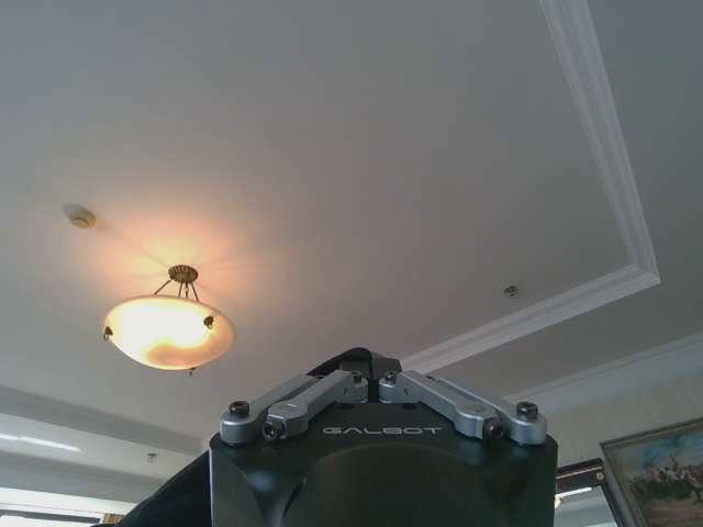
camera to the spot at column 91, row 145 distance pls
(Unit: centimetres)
The spot at column 91, row 145 sits 156.8 centimetres from the camera.
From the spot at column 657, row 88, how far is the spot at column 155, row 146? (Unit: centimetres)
The vector from the spot at column 657, row 88 to the spot at column 155, row 146 has a length of 179.6 centimetres.
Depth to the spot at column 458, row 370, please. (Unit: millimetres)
Relative to the camera, the spot at column 458, row 370 sits at a depth of 2987 millimetres.
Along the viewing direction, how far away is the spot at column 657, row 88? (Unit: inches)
The spot at column 657, row 88 lies at roughly 58.0 inches from the camera.
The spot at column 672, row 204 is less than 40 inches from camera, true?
No.
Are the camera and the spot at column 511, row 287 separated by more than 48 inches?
Yes.
